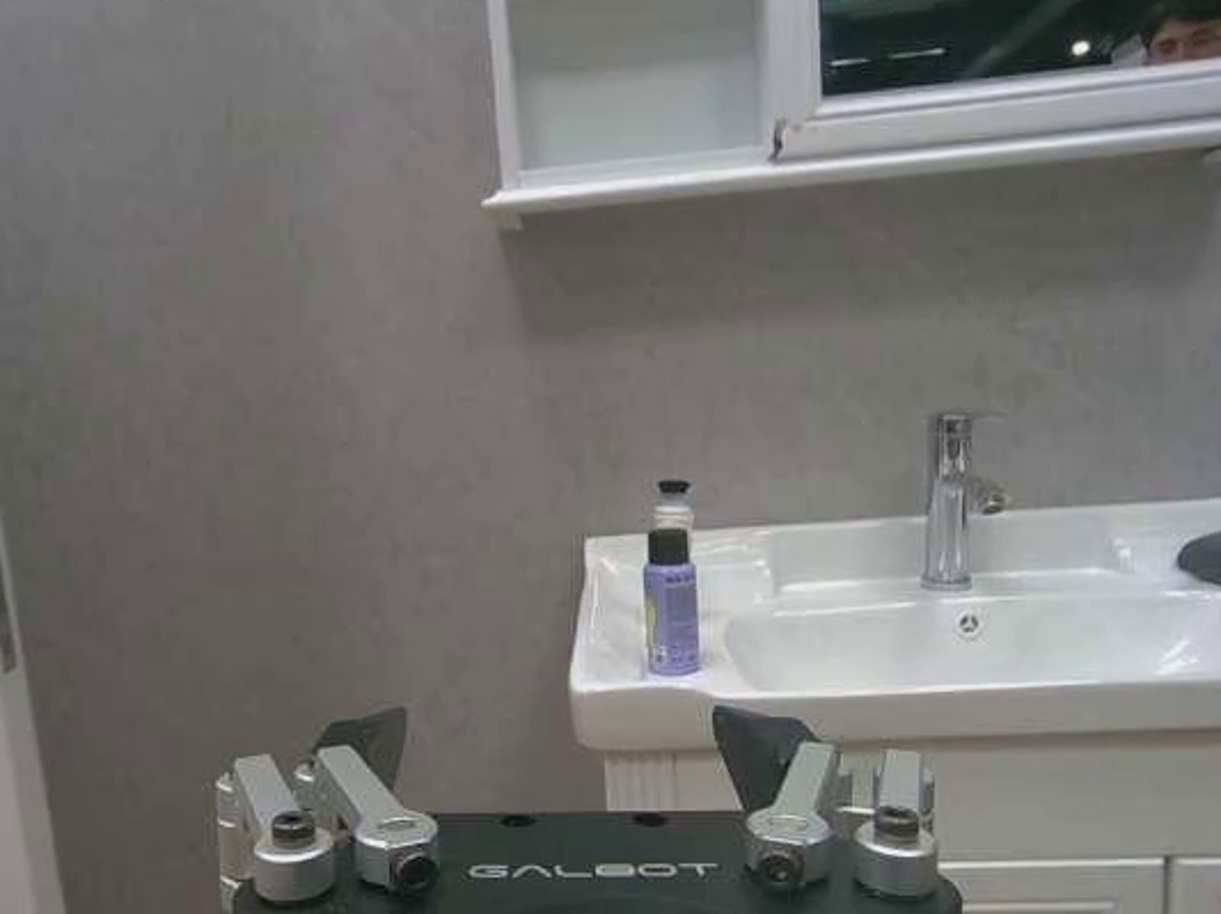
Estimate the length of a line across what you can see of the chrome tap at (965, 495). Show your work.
Real span ≈ 18.8 cm
Opposite edges: (962, 590), (969, 412)
Span in the image = √((969 − 962)² + (590 − 412)²) = 178 px
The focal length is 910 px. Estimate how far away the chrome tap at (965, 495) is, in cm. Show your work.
Distance = focal length × real span ÷ span in the image = 910 × 18.8 ÷ 178 = 96.1 cm
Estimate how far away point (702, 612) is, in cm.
92.1
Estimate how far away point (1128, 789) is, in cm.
64.2
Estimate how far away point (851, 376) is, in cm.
98.3
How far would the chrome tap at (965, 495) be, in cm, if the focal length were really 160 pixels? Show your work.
Distance = focal length × real span ÷ span in the image = 160 × 18.8 ÷ 178 = 16.9 cm
